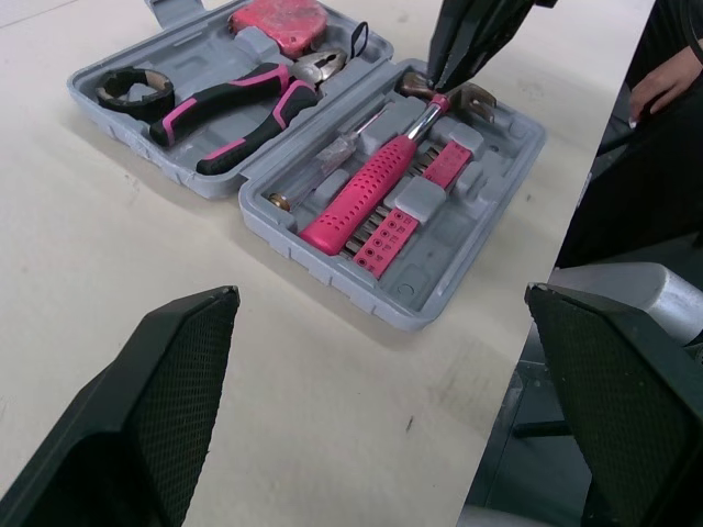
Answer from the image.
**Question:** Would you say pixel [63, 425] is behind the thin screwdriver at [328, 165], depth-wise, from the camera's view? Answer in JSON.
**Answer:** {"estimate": false}

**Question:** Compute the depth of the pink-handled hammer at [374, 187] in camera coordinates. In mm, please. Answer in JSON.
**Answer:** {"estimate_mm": 244}

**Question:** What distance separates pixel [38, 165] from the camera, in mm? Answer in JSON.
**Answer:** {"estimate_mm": 234}

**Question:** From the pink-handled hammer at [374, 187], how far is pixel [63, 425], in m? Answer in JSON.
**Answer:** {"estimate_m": 0.204}

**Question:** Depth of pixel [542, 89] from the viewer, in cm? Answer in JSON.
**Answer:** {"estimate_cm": 37.3}

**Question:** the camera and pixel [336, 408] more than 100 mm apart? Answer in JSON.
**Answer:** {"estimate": true}

